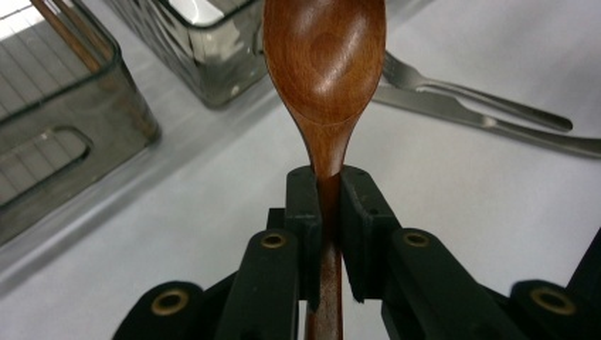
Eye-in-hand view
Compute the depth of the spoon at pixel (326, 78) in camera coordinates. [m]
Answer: 0.087 metres.
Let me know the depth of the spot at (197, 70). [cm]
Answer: 16.5 centimetres.
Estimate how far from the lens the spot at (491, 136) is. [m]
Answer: 0.235 metres.
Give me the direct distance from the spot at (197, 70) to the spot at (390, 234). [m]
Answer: 0.139 metres.
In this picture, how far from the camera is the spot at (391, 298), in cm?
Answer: 7.0 centimetres.
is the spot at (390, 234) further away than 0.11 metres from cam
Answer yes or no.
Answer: No.
